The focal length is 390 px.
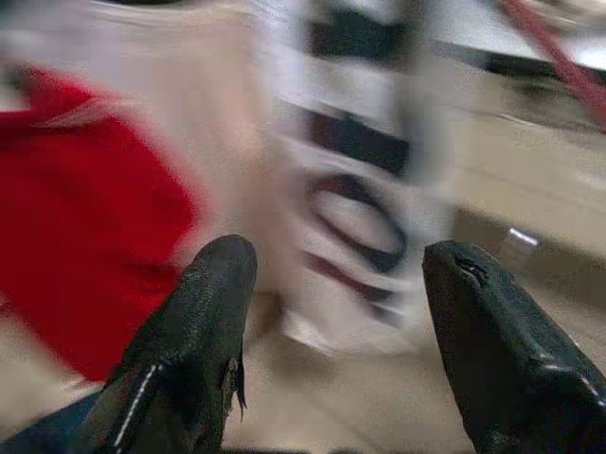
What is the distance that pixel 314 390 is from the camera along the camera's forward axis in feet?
2.856

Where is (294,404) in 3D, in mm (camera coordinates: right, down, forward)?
(-25, 396, 855)

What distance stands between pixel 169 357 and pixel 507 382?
0.054 m

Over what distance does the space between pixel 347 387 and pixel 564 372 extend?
0.886m

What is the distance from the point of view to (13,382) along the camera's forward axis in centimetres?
88.6

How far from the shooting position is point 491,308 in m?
0.067

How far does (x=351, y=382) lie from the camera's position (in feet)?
2.873

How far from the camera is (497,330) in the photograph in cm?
6.5

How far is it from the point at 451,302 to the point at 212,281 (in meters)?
0.051

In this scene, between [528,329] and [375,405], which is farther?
[375,405]

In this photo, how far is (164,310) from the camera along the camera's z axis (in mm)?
66

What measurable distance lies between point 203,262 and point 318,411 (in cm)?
86.5

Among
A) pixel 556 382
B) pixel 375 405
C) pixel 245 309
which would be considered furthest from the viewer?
pixel 375 405

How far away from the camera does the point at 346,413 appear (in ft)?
2.761

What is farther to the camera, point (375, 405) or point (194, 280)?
point (375, 405)

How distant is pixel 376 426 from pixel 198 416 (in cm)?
87.3

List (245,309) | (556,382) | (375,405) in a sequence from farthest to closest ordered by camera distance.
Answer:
1. (375,405)
2. (245,309)
3. (556,382)

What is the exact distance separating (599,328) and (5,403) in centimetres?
133.1

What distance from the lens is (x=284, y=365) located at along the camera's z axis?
2.956ft

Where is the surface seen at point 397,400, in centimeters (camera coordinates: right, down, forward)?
(20.5, 38.4, 84.7)

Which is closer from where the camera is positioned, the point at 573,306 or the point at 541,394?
the point at 541,394

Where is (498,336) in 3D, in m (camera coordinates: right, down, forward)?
(0.033, 0.018, 0.065)

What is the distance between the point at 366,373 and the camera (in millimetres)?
883
